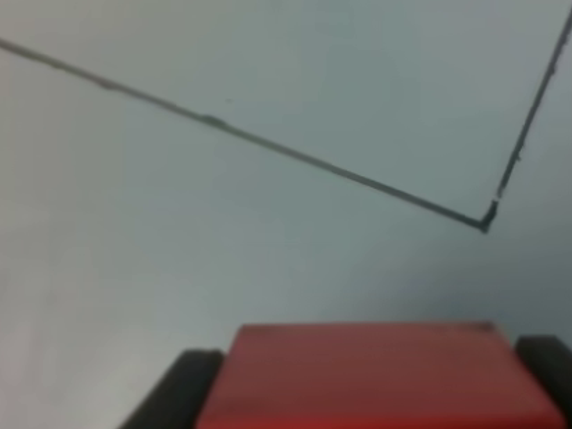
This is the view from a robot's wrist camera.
> From the camera, how far is the surface at <519, 113>?
about 26.7 centimetres
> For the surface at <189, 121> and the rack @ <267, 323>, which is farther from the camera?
not in frame
> Let me know the depth of the red cube @ <376, 397>.
about 10.6 centimetres
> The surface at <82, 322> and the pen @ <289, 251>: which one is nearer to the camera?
pen not visible
